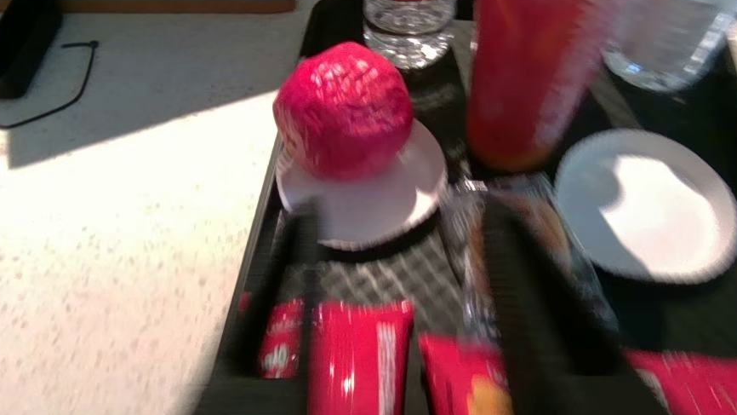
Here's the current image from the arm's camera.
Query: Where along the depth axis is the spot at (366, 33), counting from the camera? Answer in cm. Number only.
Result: 41.7
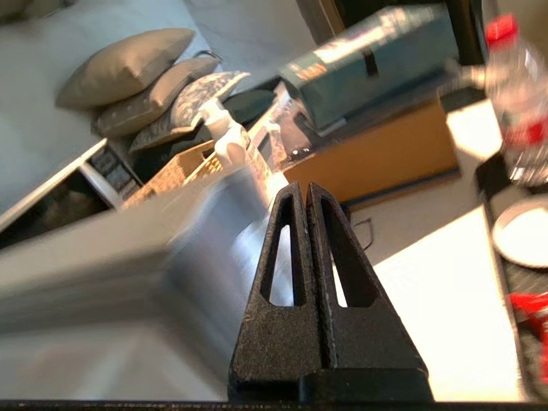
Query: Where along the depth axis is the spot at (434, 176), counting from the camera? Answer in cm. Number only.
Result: 63.7
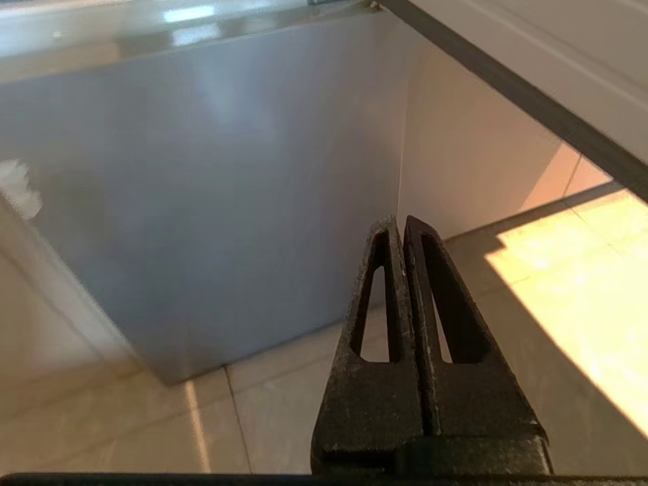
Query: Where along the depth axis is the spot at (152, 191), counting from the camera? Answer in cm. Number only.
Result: 68.7
